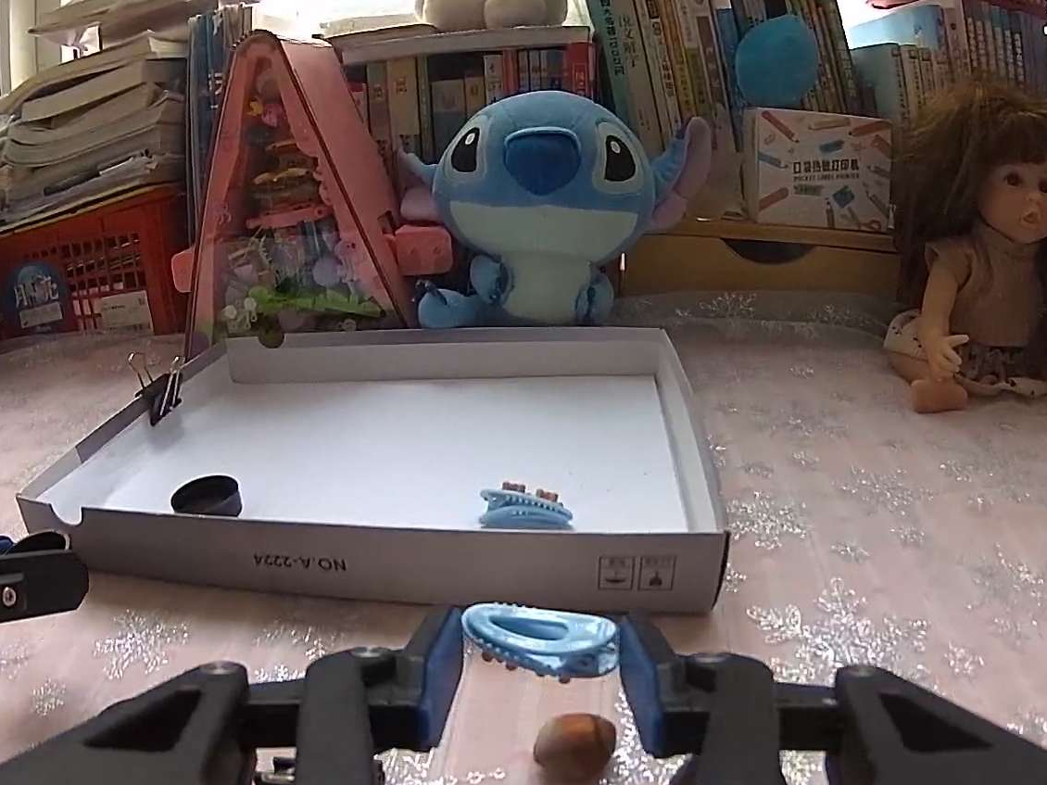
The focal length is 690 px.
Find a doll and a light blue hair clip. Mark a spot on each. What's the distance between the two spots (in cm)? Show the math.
Doll: pixel (998, 186), depth ≈ 37.2 cm
Light blue hair clip: pixel (560, 646), depth ≈ 13.5 cm
Offset across the image ≈ 38.4 cm
Depth offset = 37.2 - 13.5 = 23.7 cm
Total distance = √(offset across the image² + depth offset²) = √(38.4² + 23.7²) = 45.1 cm
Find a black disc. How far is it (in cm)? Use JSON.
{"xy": [205, 496], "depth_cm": 30.3}
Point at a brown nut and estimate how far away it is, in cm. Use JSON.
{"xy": [575, 747], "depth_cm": 17.9}
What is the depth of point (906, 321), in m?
0.456
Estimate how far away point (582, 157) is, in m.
0.400
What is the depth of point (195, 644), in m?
0.224
